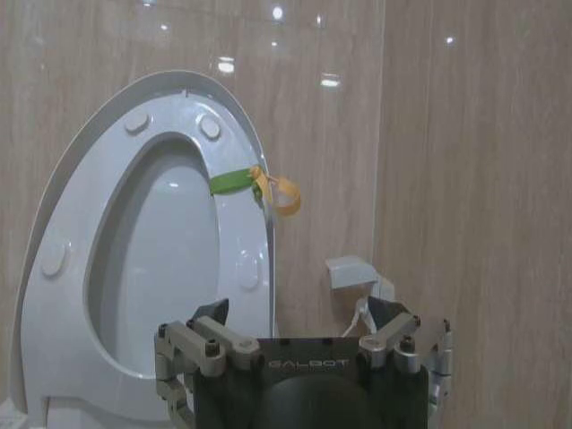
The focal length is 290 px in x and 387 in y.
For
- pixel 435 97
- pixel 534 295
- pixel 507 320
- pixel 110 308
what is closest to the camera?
pixel 534 295

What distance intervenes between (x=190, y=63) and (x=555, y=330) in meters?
0.854

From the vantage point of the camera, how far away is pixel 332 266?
0.689 m

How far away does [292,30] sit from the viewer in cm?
83.5

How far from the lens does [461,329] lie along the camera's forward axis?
451mm

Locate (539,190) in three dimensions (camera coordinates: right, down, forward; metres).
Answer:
(0.298, -0.021, 0.338)

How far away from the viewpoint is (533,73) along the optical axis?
1.181 feet

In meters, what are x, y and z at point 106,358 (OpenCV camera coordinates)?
(-0.272, 0.164, 0.437)

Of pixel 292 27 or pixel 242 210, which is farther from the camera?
pixel 292 27

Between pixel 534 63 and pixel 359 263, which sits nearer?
pixel 534 63

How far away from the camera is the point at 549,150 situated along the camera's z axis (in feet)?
1.083

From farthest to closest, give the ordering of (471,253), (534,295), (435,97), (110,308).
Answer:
(435,97) → (110,308) → (471,253) → (534,295)

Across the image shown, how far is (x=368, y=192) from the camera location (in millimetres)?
828

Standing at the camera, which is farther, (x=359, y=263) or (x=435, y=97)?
(x=359, y=263)

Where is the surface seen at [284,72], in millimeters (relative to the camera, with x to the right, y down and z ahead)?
(-4, -303, 831)

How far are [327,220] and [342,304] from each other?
0.182m

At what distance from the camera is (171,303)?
0.508m

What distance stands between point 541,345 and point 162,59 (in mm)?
902

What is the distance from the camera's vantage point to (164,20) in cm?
81.2

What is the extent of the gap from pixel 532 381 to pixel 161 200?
57.7 centimetres

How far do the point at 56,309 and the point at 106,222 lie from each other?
4.68 inches

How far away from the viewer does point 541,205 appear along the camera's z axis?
0.335 m

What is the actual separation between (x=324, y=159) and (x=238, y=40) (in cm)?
35.0
